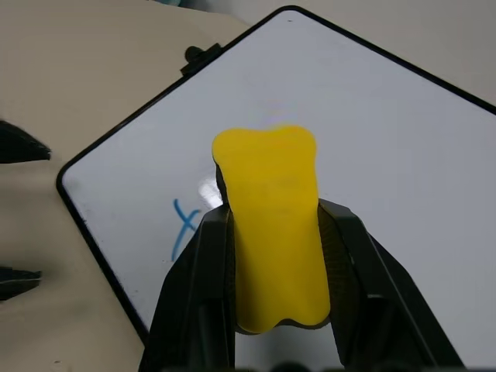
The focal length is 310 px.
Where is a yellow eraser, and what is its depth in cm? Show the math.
Pixel: (267, 166)
Edges: (261, 130), (287, 318)
Apparent size = sqrt((287 - 261)^2 + (318 - 130)^2) = 190 px
Real size: about 6.1 cm
Depth = focal length * real size / apparent size = 310 * 6.1 / 190 = 10.0 cm
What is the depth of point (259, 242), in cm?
9.0
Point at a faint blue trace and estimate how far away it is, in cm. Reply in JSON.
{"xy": [187, 220], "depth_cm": 16.1}
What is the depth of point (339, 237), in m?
0.075
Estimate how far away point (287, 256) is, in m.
0.089
